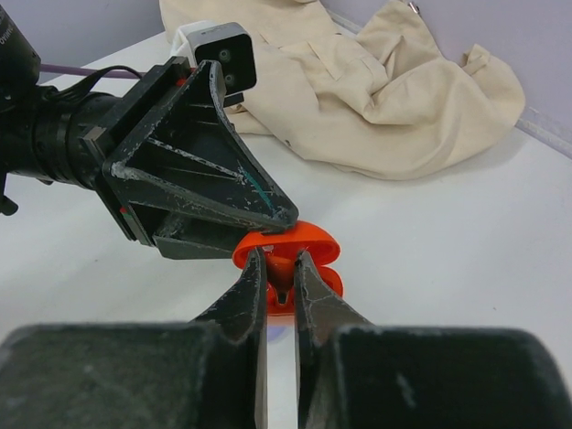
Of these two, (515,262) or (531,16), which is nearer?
(515,262)

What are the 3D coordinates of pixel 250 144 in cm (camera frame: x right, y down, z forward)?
(-4.7, -9.1, 46.9)

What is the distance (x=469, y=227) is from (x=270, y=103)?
273 millimetres

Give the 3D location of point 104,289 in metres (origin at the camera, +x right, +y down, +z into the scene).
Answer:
(-0.185, 0.077, 0.363)

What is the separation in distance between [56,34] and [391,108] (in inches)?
21.12

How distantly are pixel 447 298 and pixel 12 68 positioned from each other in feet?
1.24

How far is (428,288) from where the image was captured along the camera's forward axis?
35.7 centimetres

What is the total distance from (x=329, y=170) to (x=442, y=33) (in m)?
0.26

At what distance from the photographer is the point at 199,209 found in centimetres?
15.5

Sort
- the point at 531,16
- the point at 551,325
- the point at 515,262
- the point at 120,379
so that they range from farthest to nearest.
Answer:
the point at 531,16 > the point at 515,262 > the point at 551,325 > the point at 120,379

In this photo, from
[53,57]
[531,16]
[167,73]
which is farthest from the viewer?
[53,57]

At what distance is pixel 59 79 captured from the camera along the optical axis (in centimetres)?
55.7

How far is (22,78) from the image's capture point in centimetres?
18.5

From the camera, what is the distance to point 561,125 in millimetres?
438

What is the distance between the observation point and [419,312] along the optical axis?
34.4 cm

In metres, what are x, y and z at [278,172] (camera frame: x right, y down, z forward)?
(-0.009, -0.052, 0.443)

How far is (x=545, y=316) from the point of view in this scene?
0.34m

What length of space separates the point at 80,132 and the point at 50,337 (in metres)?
0.18

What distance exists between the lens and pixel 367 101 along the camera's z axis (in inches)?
16.97

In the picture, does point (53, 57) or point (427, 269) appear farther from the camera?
point (53, 57)

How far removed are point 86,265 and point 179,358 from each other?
0.40m

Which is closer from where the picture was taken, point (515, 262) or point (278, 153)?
point (515, 262)

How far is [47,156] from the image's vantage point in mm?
197
